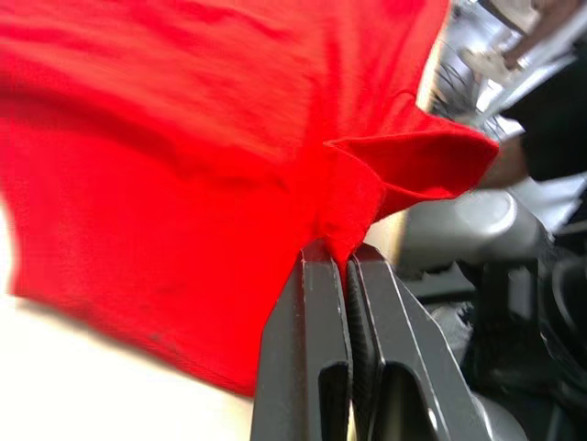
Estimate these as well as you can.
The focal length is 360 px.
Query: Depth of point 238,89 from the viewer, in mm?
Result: 190 millimetres from the camera.
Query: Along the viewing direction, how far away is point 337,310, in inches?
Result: Somewhere near 2.6 inches.
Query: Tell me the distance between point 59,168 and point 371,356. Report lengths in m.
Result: 0.149 metres
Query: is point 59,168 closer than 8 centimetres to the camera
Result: No
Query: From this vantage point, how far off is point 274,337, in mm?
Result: That's 62 millimetres.
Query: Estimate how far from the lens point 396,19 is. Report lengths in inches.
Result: Estimated at 9.8 inches.
